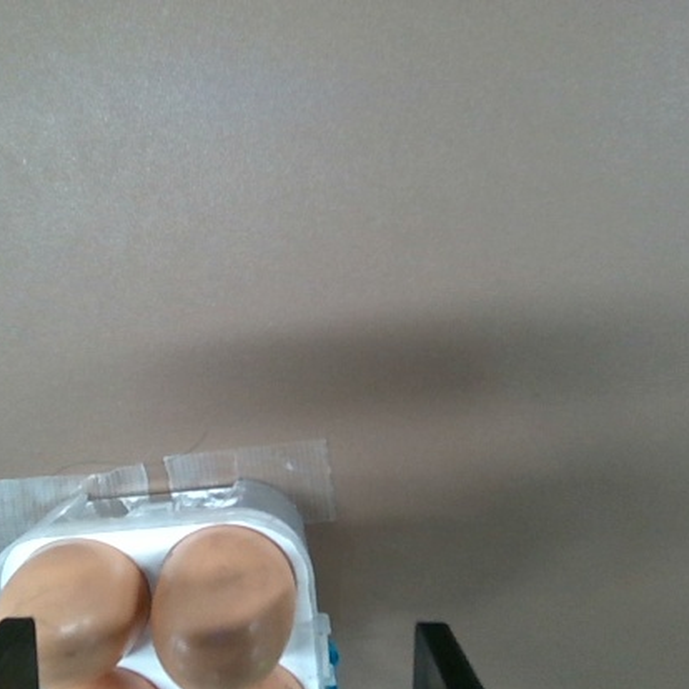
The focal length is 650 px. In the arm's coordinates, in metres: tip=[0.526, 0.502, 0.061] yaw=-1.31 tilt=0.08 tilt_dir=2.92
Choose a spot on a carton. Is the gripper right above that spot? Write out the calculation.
Carton: pixel (300, 535)
Spot straight below the gripper: (236, 605)
Offset right in the picture ≈ 0.018 m
Offset up in the picture ≈ 0.003 m
Picture right, in the arm's axes = (cos(yaw), sin(yaw)) = (cos(-1.31), sin(-1.31)) = (0.258, -0.966)
Picture up, in the arm's axes = (-sin(yaw), cos(yaw)) = (0.966, 0.258)
Move = offset right · picture right + offset up · picture up = 0.018 · (0.258, -0.966) + 0.003 · (0.966, 0.258) = (0.008, -0.017) m
Target = tip + move = (0.526, 0.502) + (0.008, -0.017) = (0.534, 0.485) m
Distance to move = √(0.008² + (-0.017)²) = 0.019 m
Lined up (within 0.02 m)? 0.019 < 0.02, so yes
